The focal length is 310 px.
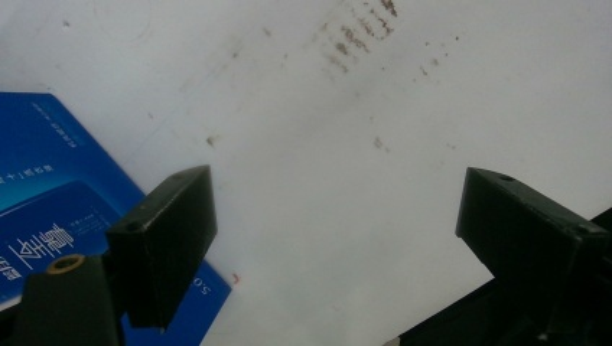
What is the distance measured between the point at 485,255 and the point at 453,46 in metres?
0.195

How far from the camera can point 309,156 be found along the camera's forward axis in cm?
26.6

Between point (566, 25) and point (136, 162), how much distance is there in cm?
36.2

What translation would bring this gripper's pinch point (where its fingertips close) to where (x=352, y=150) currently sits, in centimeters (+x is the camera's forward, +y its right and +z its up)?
(14.8, 2.9, 2.5)

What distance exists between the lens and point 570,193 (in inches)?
9.86

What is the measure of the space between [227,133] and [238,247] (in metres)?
0.108

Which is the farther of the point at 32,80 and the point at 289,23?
the point at 32,80

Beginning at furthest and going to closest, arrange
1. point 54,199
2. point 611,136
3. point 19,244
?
point 611,136 > point 54,199 > point 19,244

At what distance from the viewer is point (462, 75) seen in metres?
0.237

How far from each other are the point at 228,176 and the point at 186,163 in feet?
0.132

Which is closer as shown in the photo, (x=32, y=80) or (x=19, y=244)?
(x=19, y=244)

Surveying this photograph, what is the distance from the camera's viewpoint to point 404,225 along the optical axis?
27.2 cm

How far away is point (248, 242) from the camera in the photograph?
29.4cm

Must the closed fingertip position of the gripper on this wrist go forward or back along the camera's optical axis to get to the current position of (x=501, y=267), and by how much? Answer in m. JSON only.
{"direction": "back", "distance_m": 0.030}

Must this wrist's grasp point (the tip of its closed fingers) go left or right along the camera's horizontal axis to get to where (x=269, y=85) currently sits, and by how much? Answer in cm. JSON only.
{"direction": "left", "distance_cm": 4.0}

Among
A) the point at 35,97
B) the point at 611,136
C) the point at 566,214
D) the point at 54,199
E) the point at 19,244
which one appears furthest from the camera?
the point at 35,97

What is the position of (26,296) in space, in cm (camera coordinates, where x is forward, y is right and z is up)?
(5.6, -5.0, -2.2)

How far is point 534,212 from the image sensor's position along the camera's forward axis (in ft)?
0.234

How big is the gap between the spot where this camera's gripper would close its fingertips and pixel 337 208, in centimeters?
16.5

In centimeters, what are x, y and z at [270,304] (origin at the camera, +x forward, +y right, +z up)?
(30.9, -3.4, -13.1)

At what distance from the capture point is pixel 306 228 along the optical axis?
0.283m

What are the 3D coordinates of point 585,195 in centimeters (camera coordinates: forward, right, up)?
(25.0, 22.6, -1.8)

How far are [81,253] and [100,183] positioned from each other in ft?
0.233

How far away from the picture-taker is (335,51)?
0.797 feet

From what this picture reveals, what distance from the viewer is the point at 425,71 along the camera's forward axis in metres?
0.239

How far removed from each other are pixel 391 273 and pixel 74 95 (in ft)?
1.079

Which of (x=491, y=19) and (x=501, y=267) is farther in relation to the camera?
(x=491, y=19)
